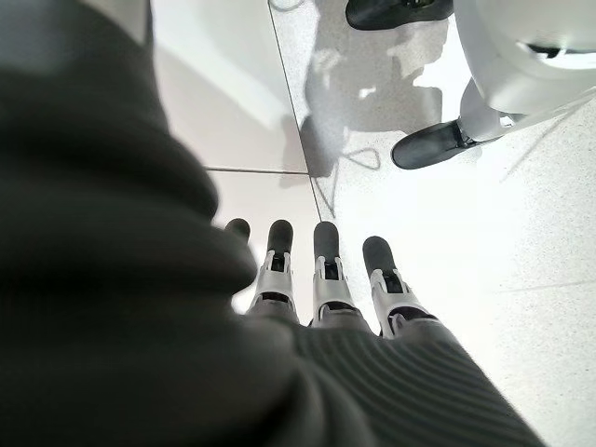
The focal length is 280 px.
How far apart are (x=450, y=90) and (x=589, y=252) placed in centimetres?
34.6

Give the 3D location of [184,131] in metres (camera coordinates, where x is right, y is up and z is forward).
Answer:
(-0.073, 0.077, 0.225)

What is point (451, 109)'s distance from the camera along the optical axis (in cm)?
46.9

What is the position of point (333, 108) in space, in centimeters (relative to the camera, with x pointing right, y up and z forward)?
(11.6, 22.7, 53.4)

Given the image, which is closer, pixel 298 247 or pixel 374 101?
pixel 298 247

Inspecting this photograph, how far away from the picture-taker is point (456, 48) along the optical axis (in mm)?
453

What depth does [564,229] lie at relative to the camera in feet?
1.44

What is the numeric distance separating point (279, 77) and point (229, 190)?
0.30 metres

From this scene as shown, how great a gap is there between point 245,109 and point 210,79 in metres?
0.06

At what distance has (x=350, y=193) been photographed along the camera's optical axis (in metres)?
0.55

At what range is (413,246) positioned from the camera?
520mm

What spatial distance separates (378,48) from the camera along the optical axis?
494mm

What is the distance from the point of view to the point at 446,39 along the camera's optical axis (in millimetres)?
456

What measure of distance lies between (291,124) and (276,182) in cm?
15.4

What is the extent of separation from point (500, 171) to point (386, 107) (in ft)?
0.72

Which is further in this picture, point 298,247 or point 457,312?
point 457,312

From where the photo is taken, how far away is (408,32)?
47.4 centimetres

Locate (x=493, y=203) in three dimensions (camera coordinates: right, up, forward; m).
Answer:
(0.375, 0.038, 0.470)

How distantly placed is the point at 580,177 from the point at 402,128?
0.930 ft

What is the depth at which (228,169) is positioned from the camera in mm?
271
